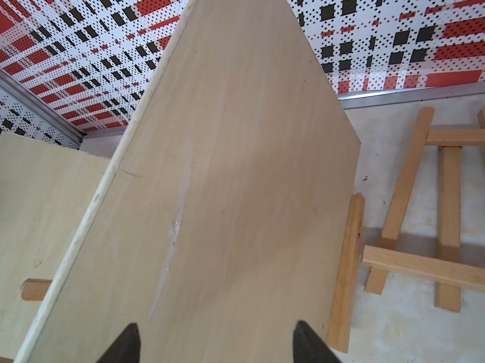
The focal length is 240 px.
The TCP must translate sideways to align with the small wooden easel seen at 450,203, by 13 inches right.
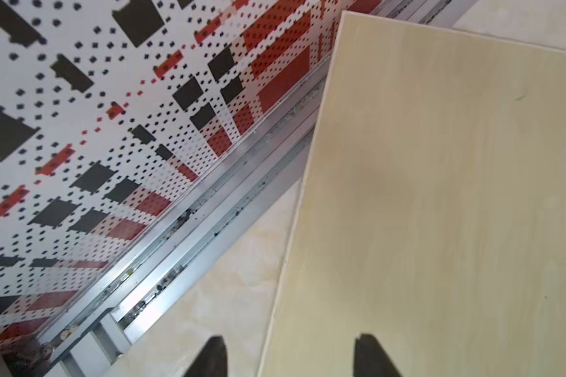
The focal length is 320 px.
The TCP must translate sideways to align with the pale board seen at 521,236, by 7 inches right.
